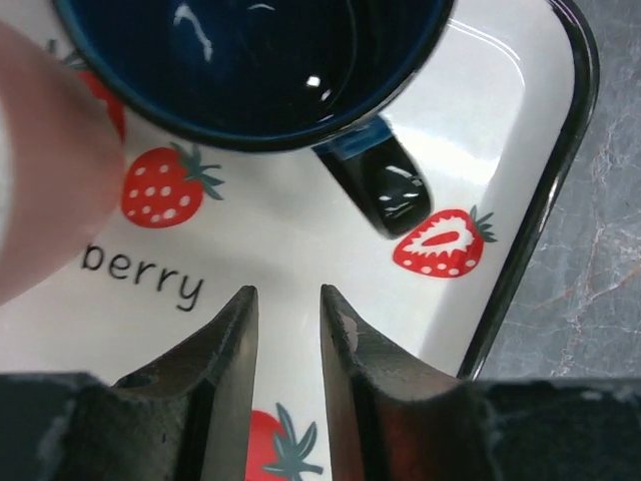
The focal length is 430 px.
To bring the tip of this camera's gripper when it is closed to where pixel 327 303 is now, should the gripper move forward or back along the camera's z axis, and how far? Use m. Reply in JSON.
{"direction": "back", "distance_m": 0.023}

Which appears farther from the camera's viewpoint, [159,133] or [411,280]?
[411,280]

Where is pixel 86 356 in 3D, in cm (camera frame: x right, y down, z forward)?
(-10.3, 5.1, 18.3)

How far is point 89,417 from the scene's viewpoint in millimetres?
33

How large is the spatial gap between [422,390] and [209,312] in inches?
5.34

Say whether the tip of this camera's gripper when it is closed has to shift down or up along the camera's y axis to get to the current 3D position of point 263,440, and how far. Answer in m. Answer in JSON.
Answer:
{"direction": "down", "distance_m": 0.074}

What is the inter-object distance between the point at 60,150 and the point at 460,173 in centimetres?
15.1

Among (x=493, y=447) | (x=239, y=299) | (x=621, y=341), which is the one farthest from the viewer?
(x=621, y=341)

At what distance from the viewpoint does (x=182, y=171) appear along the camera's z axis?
0.578 feet

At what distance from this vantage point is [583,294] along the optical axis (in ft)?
0.689

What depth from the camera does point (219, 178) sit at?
0.178 metres

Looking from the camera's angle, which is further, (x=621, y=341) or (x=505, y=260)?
(x=621, y=341)

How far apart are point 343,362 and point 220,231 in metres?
0.110

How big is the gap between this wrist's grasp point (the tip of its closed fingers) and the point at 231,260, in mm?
46

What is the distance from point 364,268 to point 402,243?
0.020 m

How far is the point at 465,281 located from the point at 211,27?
148mm

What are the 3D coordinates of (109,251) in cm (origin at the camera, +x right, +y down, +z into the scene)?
(-8.9, 0.4, 17.7)

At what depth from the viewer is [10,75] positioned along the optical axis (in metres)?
0.082

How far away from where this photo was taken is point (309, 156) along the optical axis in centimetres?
18.1

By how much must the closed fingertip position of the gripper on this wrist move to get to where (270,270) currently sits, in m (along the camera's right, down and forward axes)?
(-0.010, -0.006, 0.038)

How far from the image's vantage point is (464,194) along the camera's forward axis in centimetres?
19.0

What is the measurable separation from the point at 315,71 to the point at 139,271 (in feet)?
0.357

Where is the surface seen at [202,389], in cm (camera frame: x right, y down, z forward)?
(-1.8, 2.3, 6.5)

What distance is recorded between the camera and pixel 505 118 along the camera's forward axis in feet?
0.612

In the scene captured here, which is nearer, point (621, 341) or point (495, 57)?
point (495, 57)

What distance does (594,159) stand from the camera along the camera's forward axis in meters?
0.200

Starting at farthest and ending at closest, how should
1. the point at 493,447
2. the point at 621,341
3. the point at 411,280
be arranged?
1. the point at 621,341
2. the point at 411,280
3. the point at 493,447
